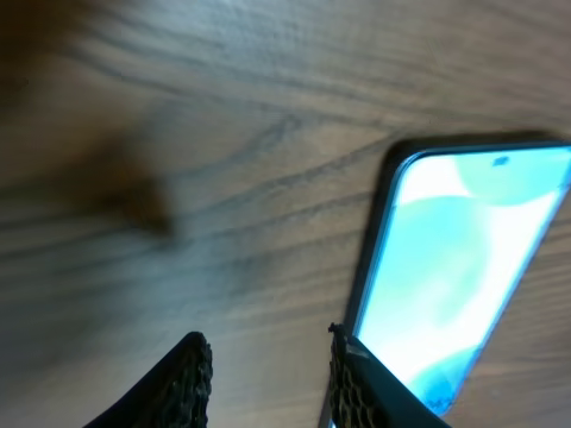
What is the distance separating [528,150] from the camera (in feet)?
0.41

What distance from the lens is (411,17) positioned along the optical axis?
3.94 inches

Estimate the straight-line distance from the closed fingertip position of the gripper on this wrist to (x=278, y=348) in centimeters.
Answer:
5.9

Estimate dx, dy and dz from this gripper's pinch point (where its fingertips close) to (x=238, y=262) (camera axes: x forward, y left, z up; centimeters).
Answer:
(2.7, 1.1, 1.9)

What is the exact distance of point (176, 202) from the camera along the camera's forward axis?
104 millimetres

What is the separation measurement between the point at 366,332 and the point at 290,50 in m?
0.11

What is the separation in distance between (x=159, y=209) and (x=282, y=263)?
4.5cm

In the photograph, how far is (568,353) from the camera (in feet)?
0.85

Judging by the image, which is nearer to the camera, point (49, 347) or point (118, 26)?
point (118, 26)

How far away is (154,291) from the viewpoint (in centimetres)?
11.6

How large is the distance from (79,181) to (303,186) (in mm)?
60

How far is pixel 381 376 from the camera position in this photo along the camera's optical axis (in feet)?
0.23

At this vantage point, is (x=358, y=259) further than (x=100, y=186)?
Yes

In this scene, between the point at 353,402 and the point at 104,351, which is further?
the point at 104,351

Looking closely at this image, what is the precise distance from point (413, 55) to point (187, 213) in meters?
0.07

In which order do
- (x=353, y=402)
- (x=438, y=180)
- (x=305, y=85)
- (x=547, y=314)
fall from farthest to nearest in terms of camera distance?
(x=547, y=314) > (x=438, y=180) > (x=305, y=85) > (x=353, y=402)

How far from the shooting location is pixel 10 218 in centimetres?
9.1

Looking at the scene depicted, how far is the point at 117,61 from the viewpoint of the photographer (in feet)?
0.27

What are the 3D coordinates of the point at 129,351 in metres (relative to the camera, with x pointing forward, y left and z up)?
(0.126, 0.052, -0.045)

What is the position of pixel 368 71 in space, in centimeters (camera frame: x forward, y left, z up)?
(10.4, -2.2, 3.8)

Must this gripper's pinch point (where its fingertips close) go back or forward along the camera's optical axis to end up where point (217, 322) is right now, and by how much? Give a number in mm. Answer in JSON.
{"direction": "forward", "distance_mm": 37}

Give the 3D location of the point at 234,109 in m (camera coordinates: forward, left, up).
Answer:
(0.097, 0.013, 0.026)

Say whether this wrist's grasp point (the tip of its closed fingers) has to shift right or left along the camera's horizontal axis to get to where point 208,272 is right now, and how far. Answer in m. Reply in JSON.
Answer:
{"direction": "left", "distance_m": 0.020}

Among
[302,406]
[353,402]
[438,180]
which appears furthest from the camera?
[302,406]

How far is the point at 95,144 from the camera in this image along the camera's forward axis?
8.9 cm

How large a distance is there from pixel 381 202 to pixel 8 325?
0.382 ft

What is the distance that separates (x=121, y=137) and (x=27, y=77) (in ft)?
0.07
